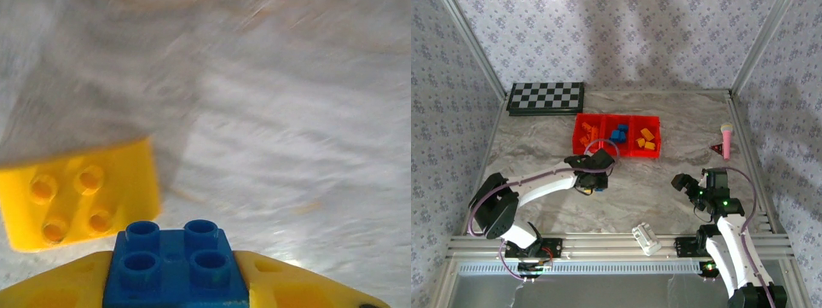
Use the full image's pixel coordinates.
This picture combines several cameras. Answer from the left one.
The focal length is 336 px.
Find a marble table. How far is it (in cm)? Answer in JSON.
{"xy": [301, 112], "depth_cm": 14.5}
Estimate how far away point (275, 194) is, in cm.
15.0
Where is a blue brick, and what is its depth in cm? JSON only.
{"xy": [173, 252], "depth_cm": 8.3}
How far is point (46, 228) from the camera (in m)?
0.113
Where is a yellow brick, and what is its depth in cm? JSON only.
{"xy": [75, 194], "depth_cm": 11.5}
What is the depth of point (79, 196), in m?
0.115
